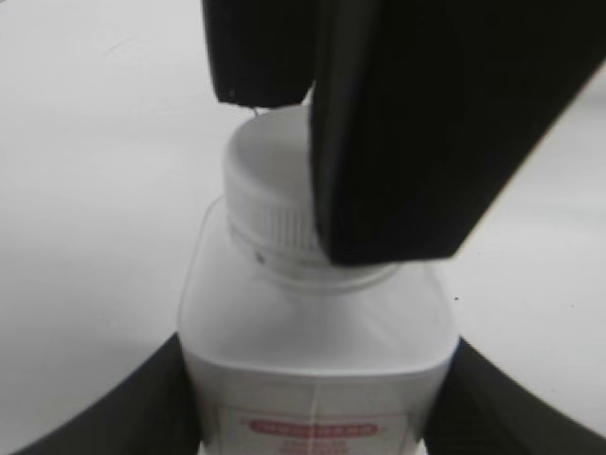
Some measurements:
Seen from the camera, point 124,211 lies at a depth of 262 millimetres.
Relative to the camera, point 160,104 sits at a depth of 346 millimetres.
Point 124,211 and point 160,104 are 115 millimetres apart.
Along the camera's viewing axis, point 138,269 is 233 millimetres out.
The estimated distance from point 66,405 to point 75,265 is 73 millimetres.
